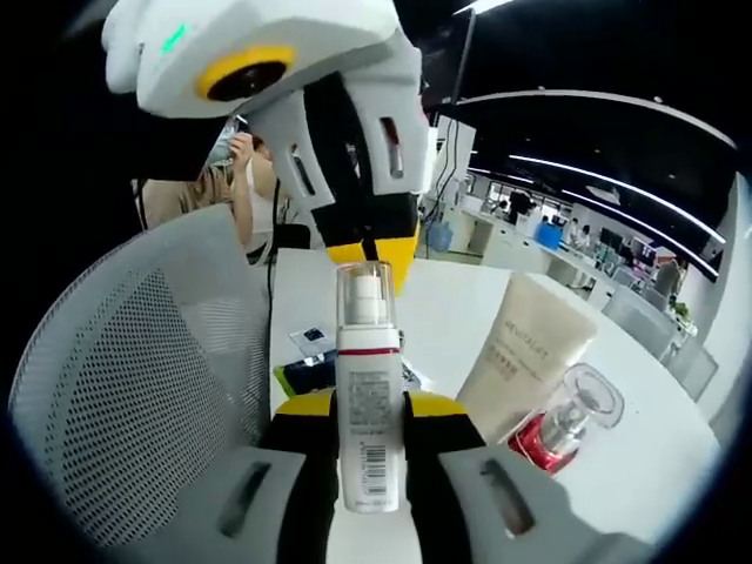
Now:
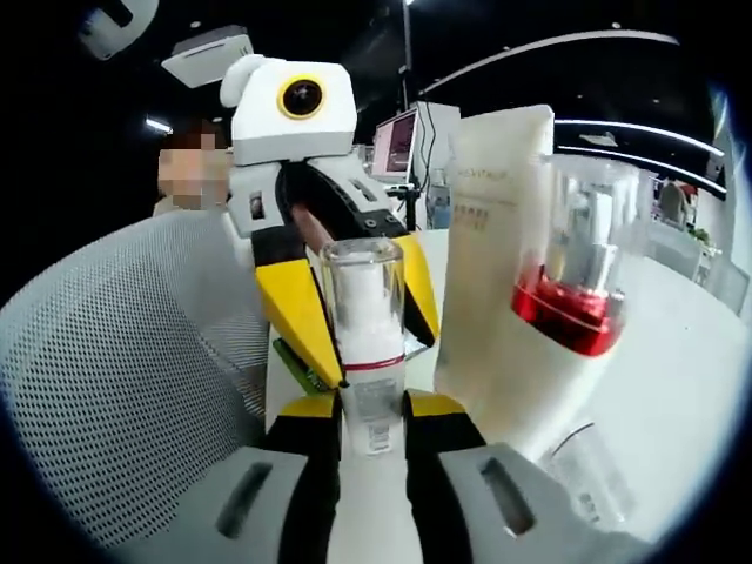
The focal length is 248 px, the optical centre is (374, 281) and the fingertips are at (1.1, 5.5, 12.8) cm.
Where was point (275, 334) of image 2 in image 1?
[277, 355]
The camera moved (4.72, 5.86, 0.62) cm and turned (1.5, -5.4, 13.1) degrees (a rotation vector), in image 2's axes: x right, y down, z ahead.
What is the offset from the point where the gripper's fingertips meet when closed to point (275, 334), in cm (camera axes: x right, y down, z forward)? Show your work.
In image 1: (277, 355)
Lens distortion: too large to triangulate
Estimated depth ≈ 26.3 cm
Right of the camera ≈ -11.2 cm
Down from the camera ≈ 6.0 cm
Offset = (right, down, depth) − fingertips = (-11.2, 6.0, 26.3) − (1.1, 5.5, 12.8) = (-12.3, 0.5, 13.5) cm
Between the fingers? no
